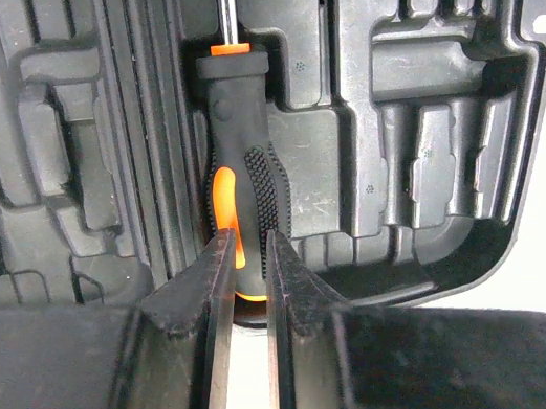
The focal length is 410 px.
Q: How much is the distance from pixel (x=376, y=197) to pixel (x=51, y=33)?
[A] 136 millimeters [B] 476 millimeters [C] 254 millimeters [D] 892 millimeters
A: [A] 136 millimeters
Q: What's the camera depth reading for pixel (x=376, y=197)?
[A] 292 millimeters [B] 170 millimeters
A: [B] 170 millimeters
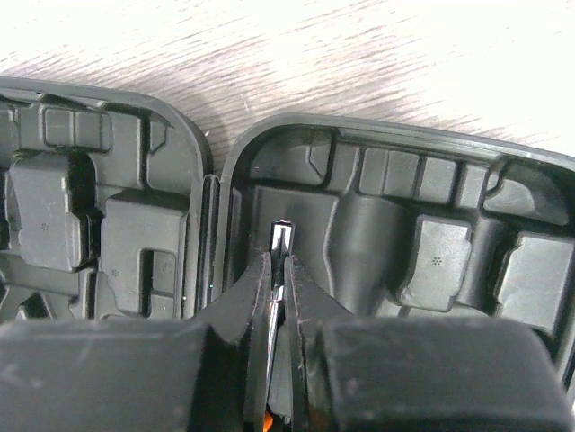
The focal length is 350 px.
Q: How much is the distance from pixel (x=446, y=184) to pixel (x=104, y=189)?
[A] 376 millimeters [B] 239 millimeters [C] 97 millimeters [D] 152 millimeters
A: [D] 152 millimeters
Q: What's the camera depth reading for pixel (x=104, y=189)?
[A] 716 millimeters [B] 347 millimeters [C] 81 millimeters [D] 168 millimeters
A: [D] 168 millimeters
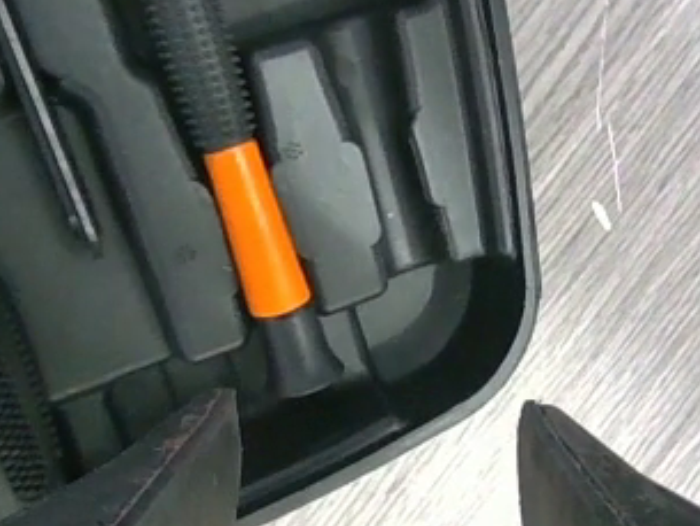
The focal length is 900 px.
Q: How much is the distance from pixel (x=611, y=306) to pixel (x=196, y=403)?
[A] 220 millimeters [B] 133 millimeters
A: [B] 133 millimeters
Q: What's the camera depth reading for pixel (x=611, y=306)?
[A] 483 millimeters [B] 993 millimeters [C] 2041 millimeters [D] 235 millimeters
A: [D] 235 millimeters
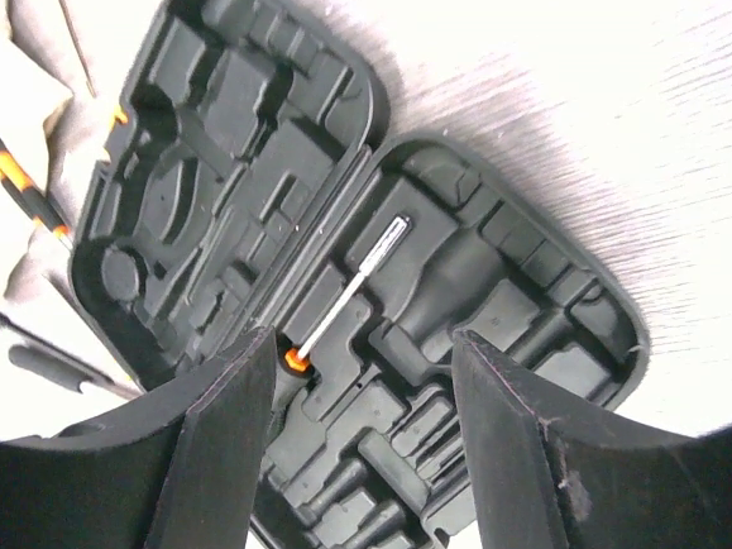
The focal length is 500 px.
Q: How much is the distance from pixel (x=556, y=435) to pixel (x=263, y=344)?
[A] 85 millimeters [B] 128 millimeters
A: [A] 85 millimeters
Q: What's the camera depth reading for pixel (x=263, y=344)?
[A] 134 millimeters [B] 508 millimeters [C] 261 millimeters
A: [A] 134 millimeters
